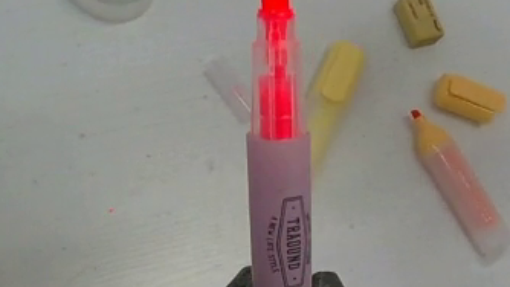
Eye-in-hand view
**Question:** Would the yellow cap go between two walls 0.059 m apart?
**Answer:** yes

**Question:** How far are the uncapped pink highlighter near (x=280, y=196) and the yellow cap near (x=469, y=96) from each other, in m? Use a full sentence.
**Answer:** From the uncapped pink highlighter to the yellow cap it is 0.310 m.

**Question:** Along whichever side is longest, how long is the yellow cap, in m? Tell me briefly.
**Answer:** At its longest, the yellow cap measures roughly 0.046 m.

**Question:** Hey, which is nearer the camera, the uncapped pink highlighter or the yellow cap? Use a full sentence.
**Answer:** When the uncapped pink highlighter and the yellow cap are compared by distance to the camera, the closer is the uncapped pink highlighter.

